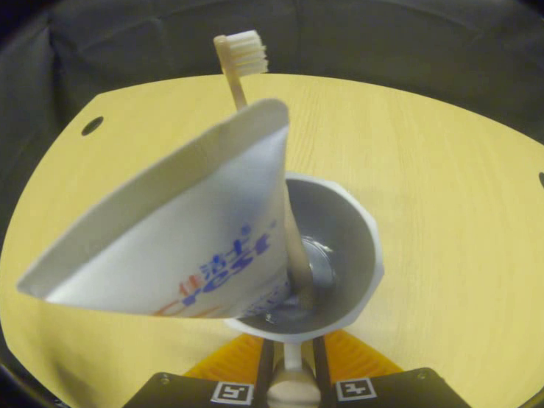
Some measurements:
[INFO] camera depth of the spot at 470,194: 20.7 centimeters
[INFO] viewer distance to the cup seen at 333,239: 12.9 centimeters
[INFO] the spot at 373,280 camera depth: 8.3 centimeters
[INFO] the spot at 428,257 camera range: 18.0 centimeters
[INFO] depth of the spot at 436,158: 23.5 centimeters
